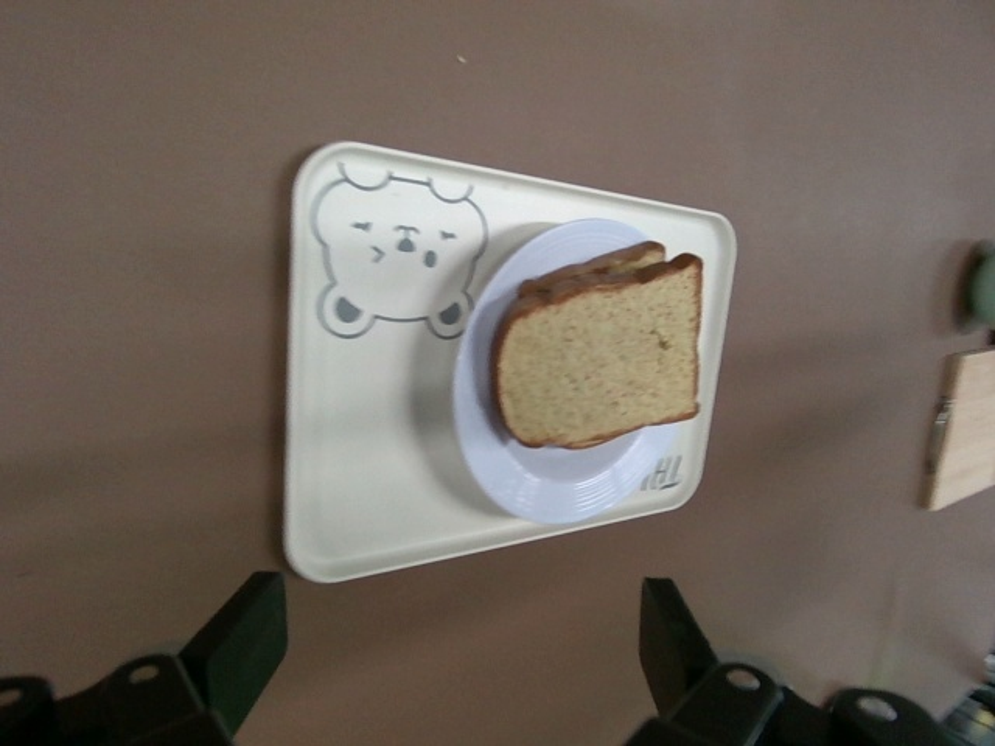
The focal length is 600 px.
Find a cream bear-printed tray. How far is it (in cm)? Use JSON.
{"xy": [401, 233], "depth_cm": 37.1}
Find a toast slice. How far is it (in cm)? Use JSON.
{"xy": [596, 348], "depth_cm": 38.2}
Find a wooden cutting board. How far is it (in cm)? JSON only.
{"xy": [961, 465], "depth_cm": 90.8}
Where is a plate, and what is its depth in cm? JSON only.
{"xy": [544, 485], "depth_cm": 44.9}
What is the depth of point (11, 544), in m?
0.295
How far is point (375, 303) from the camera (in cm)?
37.0
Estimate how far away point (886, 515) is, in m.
0.834
